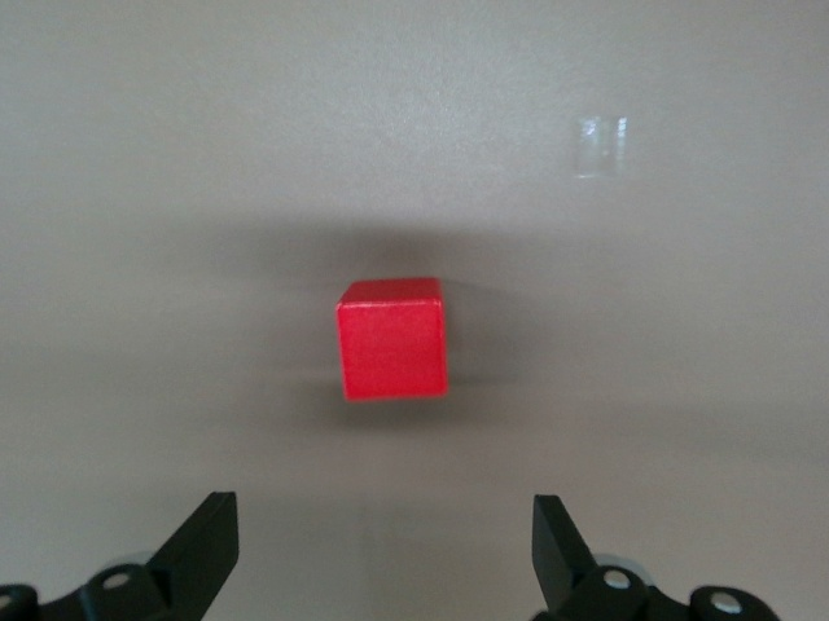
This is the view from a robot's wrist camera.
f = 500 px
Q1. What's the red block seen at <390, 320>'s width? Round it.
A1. 5 centimetres.

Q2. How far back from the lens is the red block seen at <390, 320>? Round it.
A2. 24 centimetres.

